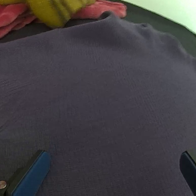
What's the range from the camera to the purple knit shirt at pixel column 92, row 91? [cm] 18.2cm.
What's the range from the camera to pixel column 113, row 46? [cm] 24.6cm.
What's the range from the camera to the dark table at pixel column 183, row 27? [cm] 59.3cm.
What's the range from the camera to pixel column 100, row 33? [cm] 24.3cm.
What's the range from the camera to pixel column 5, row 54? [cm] 18.3cm.
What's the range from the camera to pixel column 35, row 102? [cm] 15.2cm.
